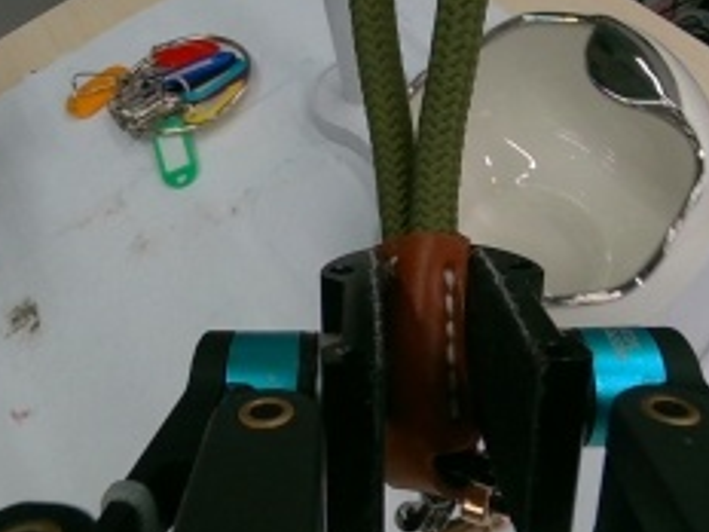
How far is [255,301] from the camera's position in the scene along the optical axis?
1.120 ft

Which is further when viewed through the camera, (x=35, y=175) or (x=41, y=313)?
(x=35, y=175)

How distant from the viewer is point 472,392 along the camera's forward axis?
0.09 metres

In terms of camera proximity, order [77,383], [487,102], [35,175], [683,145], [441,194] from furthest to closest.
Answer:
[35,175] → [77,383] → [487,102] → [683,145] → [441,194]

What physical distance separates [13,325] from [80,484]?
0.335 ft

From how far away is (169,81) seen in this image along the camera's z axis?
0.41m

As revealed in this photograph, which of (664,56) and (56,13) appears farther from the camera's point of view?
(56,13)

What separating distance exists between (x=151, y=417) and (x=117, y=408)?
0.02 meters

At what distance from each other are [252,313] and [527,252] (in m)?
0.14

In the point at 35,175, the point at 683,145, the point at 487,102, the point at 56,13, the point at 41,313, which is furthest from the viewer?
the point at 56,13

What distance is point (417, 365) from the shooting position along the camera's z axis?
0.297 ft

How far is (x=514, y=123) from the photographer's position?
0.30 m

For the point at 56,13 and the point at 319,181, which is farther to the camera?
the point at 56,13

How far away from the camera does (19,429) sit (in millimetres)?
326

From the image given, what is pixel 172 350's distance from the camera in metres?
0.33

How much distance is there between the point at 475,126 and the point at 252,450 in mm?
263

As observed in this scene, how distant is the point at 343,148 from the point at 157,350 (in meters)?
0.15

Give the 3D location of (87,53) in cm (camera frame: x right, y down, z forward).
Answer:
(-18.4, -14.6, 45.8)

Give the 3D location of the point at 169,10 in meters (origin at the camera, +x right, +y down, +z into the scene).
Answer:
(-0.129, -0.178, 0.467)

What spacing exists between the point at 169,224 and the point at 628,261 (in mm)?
239

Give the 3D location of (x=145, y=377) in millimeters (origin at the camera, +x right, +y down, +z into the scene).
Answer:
(-104, 56, 330)

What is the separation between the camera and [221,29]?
0.45 m

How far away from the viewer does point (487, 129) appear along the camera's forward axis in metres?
0.30
